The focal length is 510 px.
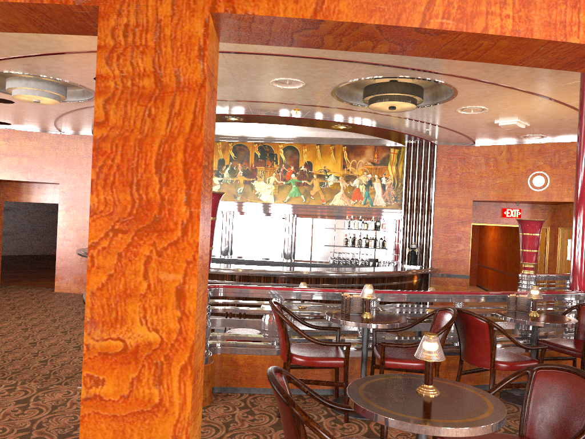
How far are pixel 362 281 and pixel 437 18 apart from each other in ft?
24.1

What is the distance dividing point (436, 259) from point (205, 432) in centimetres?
790

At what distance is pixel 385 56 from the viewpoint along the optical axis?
5324 mm

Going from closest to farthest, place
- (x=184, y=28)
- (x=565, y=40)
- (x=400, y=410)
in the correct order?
(x=184, y=28)
(x=565, y=40)
(x=400, y=410)

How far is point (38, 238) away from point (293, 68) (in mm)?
19002

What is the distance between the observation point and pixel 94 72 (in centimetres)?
647

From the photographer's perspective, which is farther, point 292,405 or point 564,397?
point 564,397

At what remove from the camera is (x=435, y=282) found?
1040 cm

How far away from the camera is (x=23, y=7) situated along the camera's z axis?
1.59 meters

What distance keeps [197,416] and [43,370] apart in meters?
4.85

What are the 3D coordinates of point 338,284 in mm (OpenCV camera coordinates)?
(773, 982, 8518)

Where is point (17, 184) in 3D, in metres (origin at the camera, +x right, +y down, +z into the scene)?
(-6.52, -1.00, 12.04)

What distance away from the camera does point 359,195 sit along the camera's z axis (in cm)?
1088

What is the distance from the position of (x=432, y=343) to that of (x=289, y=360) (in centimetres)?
175

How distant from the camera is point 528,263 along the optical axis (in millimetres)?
6997

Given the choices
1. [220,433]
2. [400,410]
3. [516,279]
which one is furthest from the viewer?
[516,279]

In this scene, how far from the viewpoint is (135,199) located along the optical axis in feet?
5.12

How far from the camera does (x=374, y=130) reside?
9097 mm

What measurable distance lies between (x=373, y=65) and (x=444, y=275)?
5.93 meters

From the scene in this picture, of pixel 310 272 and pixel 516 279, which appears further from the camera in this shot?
pixel 516 279

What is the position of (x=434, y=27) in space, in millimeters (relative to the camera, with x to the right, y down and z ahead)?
(450, -631, 1605)

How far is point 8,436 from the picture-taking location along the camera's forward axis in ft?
10.4
